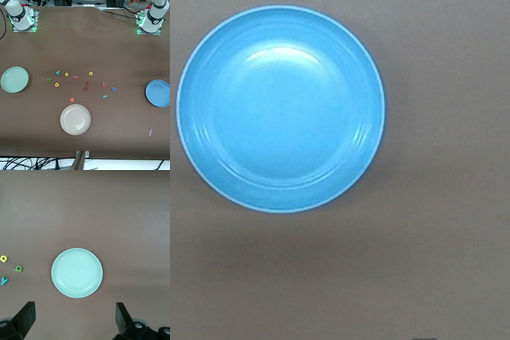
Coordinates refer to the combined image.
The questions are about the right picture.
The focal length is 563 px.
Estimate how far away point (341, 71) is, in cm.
54.0
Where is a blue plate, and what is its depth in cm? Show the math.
Position in the image: (280, 110)
Endpoints: (176, 109), (386, 109)
Size in the image = 386 - 176 = 210 px
True size: about 20.0 cm
Distance from the camera = focal length * true size / size in the image = 563 * 20.0 / 210 = 53.6 cm
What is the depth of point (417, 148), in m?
0.560
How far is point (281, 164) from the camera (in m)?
0.556
